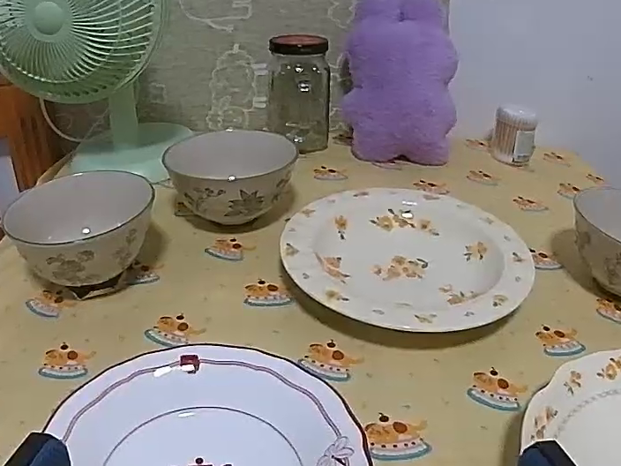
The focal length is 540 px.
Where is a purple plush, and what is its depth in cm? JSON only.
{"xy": [400, 86], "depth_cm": 60.4}
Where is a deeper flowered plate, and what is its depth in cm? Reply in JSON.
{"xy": [407, 258], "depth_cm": 46.7}
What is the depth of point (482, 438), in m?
0.311
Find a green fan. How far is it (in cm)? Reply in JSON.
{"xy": [71, 36], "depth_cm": 45.6}
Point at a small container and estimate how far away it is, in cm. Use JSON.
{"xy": [516, 132], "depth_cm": 63.8}
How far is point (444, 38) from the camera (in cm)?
60.5
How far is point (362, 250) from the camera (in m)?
0.471
